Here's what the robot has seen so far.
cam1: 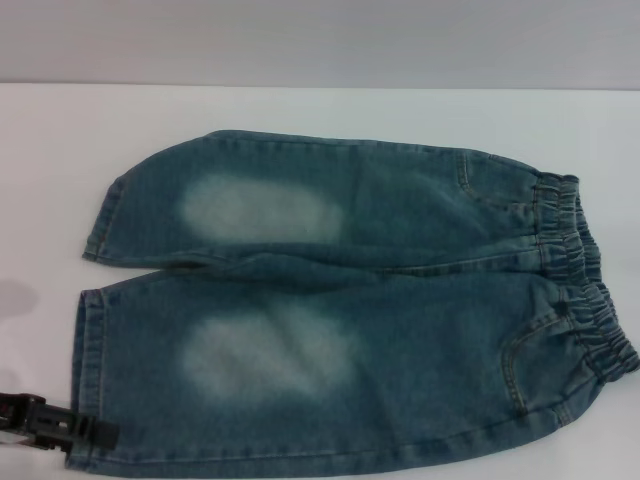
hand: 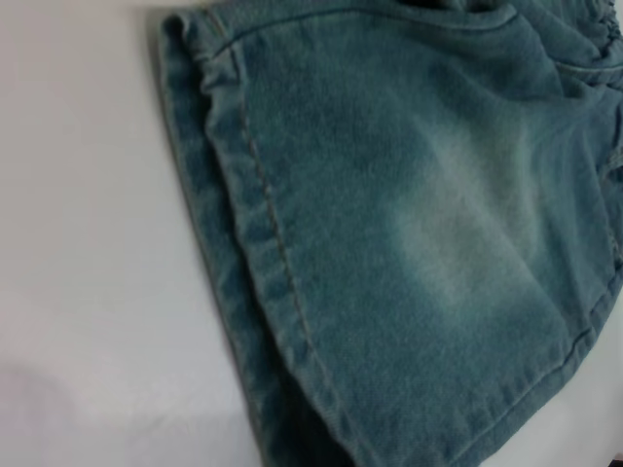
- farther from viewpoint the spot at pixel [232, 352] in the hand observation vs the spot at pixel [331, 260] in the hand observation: the spot at pixel [331, 260] in the hand observation
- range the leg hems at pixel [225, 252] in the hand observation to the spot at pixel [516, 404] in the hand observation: 18 cm
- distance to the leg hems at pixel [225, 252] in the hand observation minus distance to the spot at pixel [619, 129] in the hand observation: -30 cm
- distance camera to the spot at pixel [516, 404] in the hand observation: 27 cm
